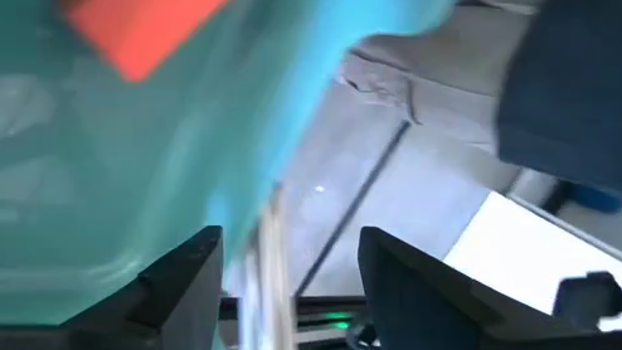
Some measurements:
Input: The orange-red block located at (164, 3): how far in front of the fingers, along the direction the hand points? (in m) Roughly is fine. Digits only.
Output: 0.04
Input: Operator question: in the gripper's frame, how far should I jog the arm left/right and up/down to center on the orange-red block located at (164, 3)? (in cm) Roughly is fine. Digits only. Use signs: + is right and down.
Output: -4, -6
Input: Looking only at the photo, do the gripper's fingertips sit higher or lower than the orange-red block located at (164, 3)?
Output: lower
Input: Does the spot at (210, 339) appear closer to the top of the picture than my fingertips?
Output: no
